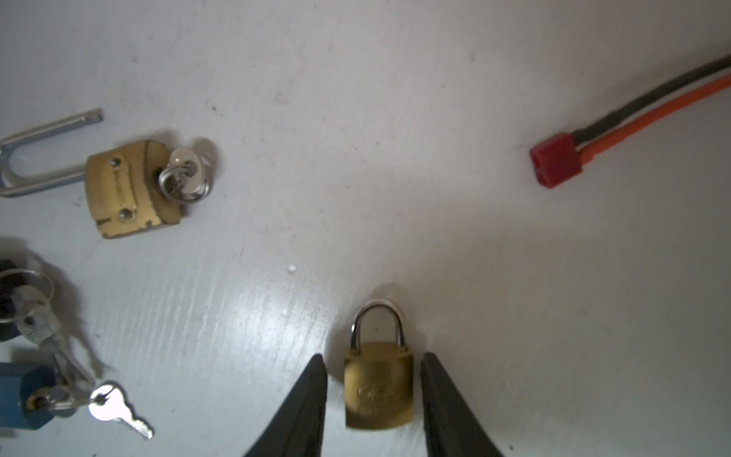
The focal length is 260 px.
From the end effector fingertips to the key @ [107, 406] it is 118mm.
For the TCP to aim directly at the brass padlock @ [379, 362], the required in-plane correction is 3mm to the right and 6mm up.
